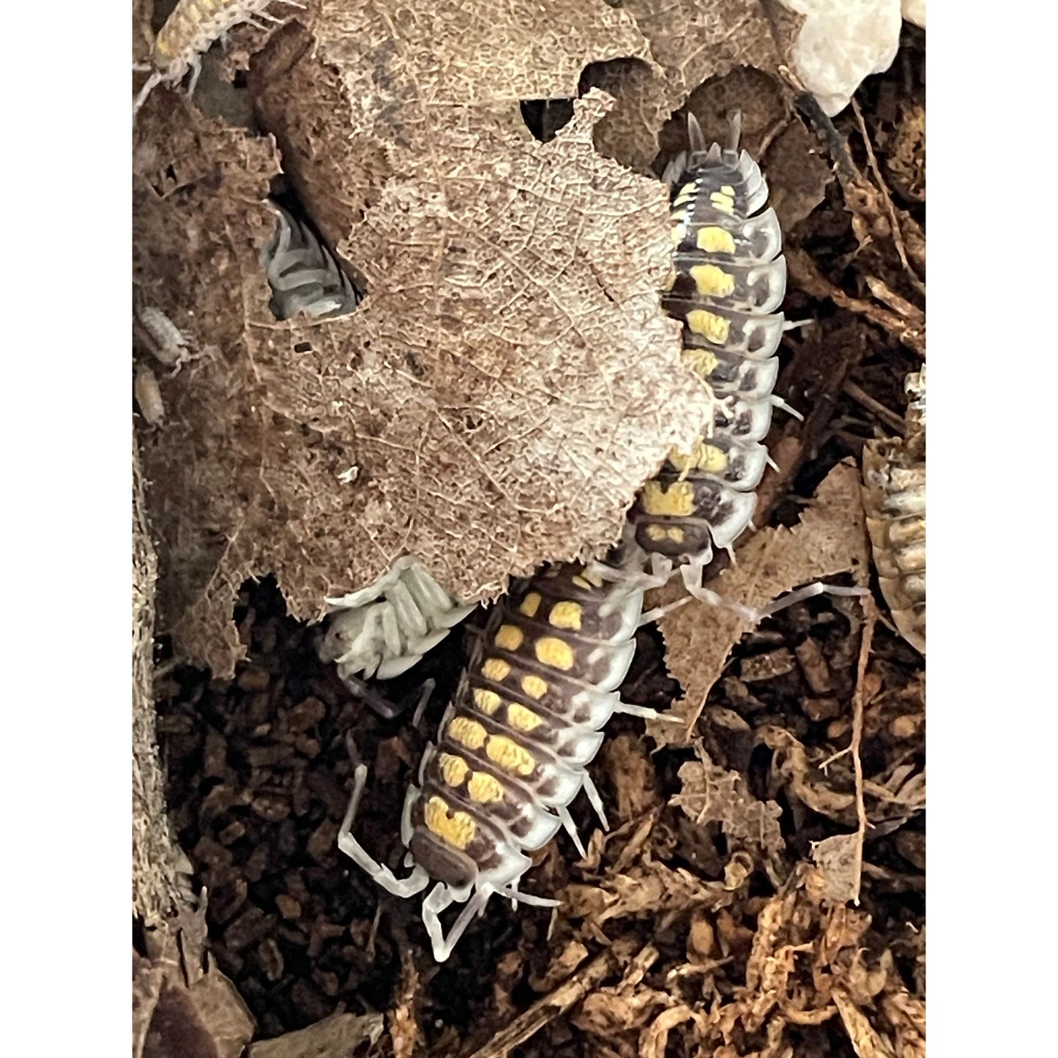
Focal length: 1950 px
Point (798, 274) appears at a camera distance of 80 mm.
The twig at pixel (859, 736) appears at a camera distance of 81 mm.
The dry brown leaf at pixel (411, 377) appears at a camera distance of 78 mm.
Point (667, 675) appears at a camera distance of 80 mm.
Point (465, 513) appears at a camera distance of 78 mm.
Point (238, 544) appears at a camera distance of 79 mm.
